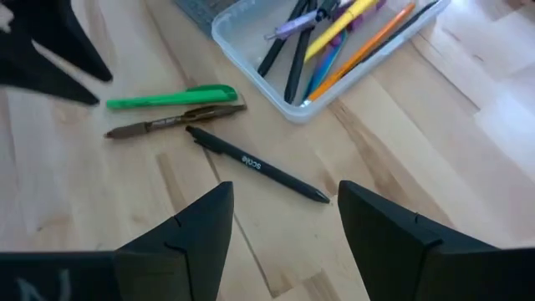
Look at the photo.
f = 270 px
- to reach the green pen at (211,93) the gripper should move how much each direction in its frame
Answer in a sentence.
- To land the fingertips on the green pen at (211,93), translate the gripper 2.5 in left, 0.6 in up and 6.7 in forward.
- What's the distance from my viewpoint to the dark pen at (206,140)? Answer in a sentence.
- The dark pen at (206,140) lies at roughly 9.8 in from the camera.
- To grab the brown pen at (206,113), do I steer left or right? Answer in a sentence.
- Relative to my fingers, the brown pen at (206,113) is on my left.
- Would a move to the left bring the gripper in line with the dark pen at (206,140)?
- yes
